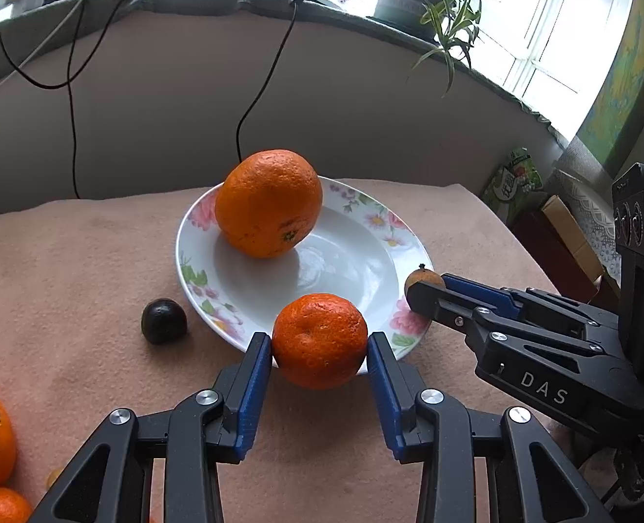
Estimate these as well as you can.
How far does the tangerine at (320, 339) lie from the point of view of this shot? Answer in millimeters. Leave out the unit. 109
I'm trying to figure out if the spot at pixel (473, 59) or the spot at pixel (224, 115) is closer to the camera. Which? spot at pixel (224, 115)
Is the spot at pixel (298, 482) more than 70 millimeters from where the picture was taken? yep
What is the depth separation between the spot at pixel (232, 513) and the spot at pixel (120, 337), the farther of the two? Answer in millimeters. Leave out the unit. 44
